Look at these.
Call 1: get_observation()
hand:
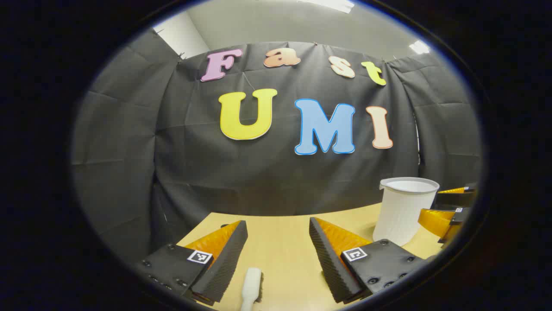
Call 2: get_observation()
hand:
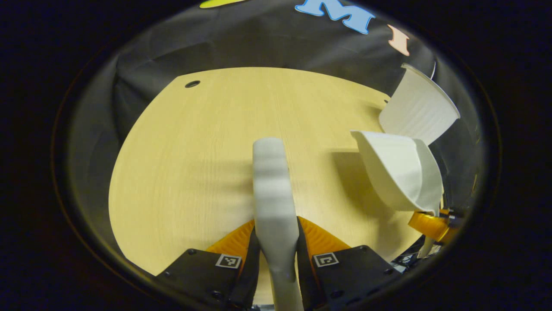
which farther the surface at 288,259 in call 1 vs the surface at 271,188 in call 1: the surface at 271,188 in call 1
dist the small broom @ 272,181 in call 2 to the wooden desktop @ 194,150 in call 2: 199 millimetres
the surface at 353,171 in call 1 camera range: 537 millimetres
